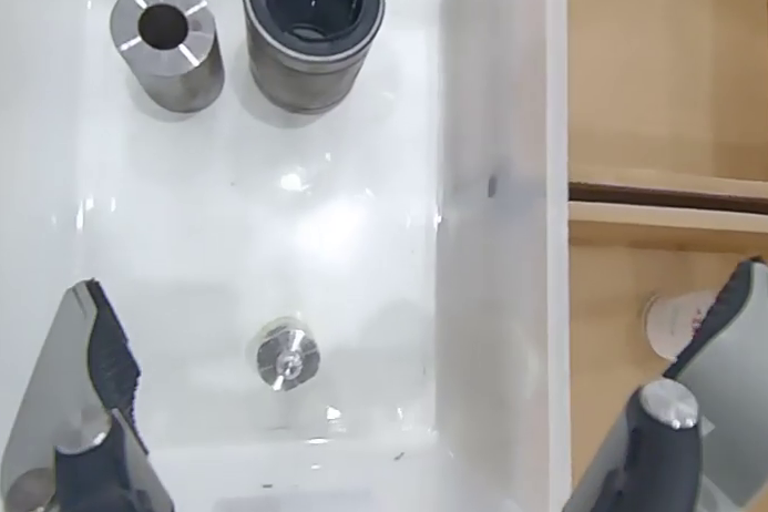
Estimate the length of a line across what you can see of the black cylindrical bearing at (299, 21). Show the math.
Real size ≈ 4.9 cm
Opposite edges: (247, 28), (383, 12)
Apparent size = √((383 − 247)² + (28 − 12)²) = 137 px
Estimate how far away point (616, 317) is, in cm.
29.0
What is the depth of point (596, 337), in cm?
28.7
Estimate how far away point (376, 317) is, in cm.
26.5
